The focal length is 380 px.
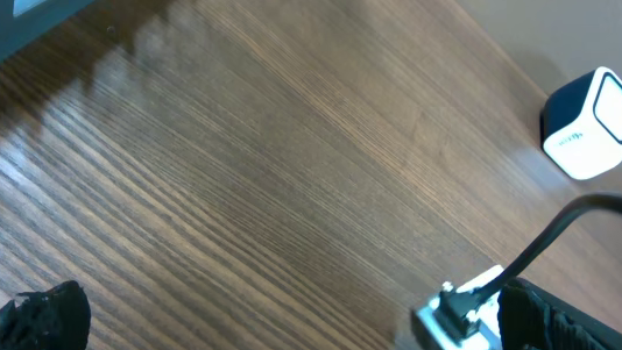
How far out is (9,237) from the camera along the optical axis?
6.15 inches

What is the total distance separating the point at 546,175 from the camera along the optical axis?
479 mm

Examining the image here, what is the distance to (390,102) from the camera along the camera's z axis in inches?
13.86

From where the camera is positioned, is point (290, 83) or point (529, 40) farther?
point (529, 40)

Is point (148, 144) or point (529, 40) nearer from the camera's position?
point (148, 144)

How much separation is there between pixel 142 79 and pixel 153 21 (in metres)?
0.05

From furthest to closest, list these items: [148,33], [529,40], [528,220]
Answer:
[529,40] > [528,220] > [148,33]

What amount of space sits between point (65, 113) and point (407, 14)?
0.39m

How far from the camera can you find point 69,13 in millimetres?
203

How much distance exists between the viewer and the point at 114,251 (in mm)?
176

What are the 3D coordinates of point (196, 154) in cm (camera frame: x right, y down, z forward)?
(-6.7, -1.2, 22.0)

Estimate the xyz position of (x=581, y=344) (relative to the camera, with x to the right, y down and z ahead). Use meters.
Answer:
(0.047, 0.029, 0.066)

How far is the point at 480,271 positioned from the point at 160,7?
0.32m

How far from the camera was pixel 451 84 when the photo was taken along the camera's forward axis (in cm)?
43.5

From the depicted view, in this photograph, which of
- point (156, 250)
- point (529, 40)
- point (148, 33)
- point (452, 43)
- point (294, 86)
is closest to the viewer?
point (156, 250)

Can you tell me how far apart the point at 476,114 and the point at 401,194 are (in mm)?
199

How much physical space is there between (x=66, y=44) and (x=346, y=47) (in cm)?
22.8

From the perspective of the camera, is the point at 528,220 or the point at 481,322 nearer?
the point at 481,322

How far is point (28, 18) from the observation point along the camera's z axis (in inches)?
6.37

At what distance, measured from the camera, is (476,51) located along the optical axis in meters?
0.52

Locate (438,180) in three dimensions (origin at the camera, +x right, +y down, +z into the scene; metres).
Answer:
(0.115, 0.005, 0.343)

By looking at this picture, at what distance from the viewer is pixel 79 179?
0.18 metres

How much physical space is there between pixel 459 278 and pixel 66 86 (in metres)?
0.30
